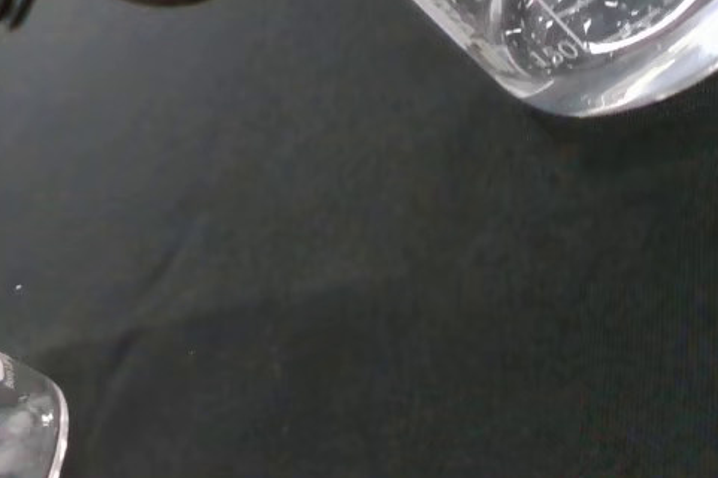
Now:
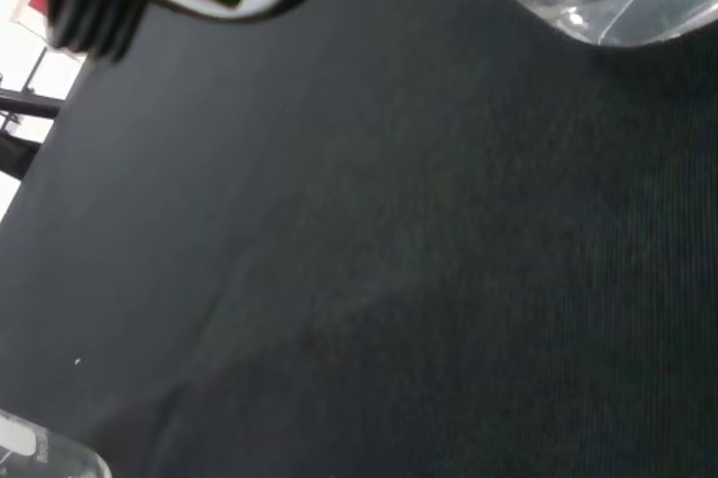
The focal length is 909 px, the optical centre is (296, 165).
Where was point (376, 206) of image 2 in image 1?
[332, 200]
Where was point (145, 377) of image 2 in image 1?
[96, 314]
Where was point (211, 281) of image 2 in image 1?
[165, 235]
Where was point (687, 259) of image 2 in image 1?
[587, 300]
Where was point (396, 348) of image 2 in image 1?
[345, 329]
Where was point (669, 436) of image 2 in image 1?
[560, 434]
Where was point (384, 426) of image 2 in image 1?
[331, 393]
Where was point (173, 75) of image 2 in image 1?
[119, 13]
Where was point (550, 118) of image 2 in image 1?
[490, 157]
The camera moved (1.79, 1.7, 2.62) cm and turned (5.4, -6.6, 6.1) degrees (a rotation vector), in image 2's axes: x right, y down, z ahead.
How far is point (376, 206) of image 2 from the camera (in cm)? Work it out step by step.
In image 1: (332, 200)
Lens distortion: small
Without the rotation = (332, 200) rotated by (-5.4, 6.6, -6.1) degrees = (447, 277)
Disparity in x = 447 − 376 = 71 px
Pixels from centre = 447 − 296 = 151 px
Depth = (focal length × move right − pixels from centre × move ahead) / disparity = (909 × 1.79 − 151 × 2.62) / 71 = (1627.11 − 395.62) / 71 = 1231.49 / 71 = 17.3 cm
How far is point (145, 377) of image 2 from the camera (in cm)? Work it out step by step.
In image 1: (96, 314)
Lens distortion: small
Without the rotation = (96, 314) rotated by (-5.4, 6.6, -6.1) degrees = (222, 415)
Disparity in x = 222 − 145 = 77 px
Pixels from centre = 222 − 296 = -74 px
Depth = (focal length × move right − pixels from centre × move ahead) / disparity = (909 × 1.79 − (-74) × 2.62) / 77 = (1627.11 − (-193.88)) / 77 = 1820.99 / 77 = 23.6 cm
